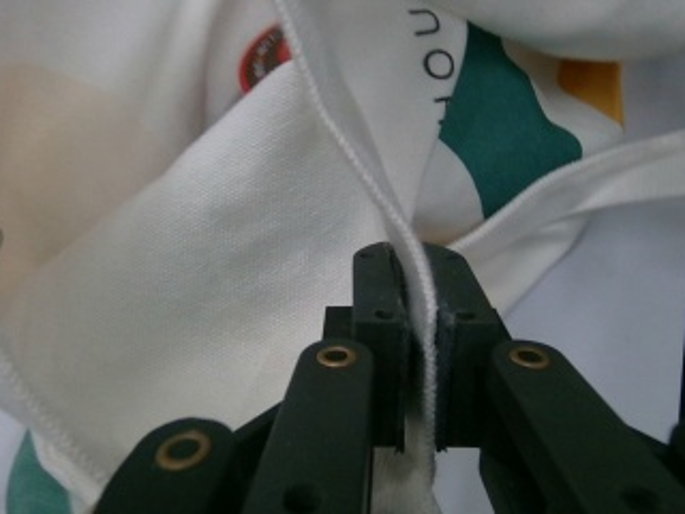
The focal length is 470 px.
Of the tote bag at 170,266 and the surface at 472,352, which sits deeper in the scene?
tote bag at 170,266
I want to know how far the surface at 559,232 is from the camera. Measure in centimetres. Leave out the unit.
17
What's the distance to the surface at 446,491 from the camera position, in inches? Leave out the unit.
6
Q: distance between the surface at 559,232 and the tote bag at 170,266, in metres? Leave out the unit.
0.14
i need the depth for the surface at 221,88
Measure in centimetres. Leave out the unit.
19
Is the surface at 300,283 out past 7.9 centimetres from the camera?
yes
